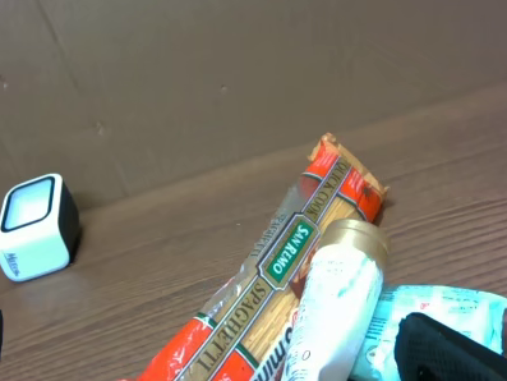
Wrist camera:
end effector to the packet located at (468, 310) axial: 12.2 centimeters
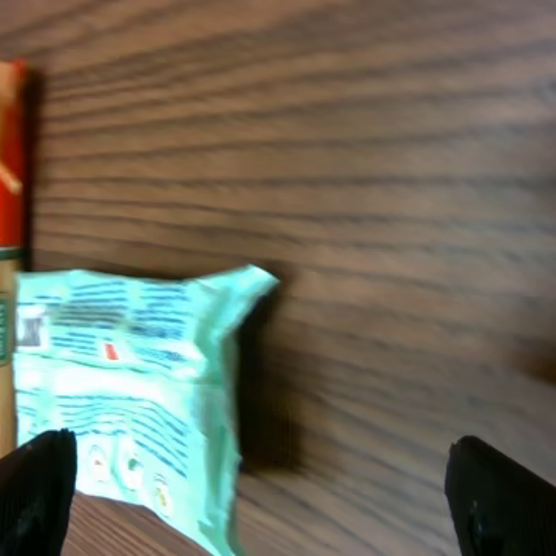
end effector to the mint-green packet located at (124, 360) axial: 5.5 centimeters
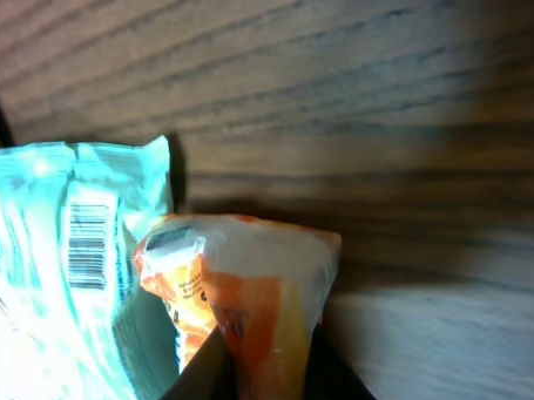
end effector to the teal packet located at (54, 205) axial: 2.0 centimeters
